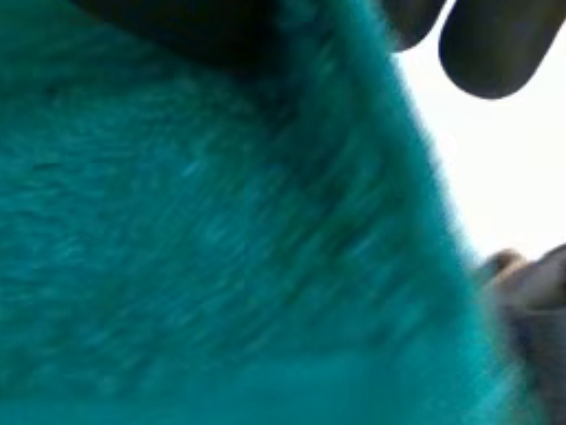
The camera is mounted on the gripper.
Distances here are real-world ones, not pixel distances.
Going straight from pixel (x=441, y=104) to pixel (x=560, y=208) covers 16 centimeters.
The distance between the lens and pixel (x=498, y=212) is 56 centimeters.
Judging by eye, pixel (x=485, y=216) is 55 centimeters from the camera.
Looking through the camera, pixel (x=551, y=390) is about 33 centimeters away.
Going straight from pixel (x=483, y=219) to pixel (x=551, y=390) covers 23 centimeters.
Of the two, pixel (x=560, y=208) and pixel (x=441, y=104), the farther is pixel (x=560, y=208).
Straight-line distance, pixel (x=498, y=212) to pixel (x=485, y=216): 2 centimeters.
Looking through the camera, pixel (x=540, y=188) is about 62 centimeters away.
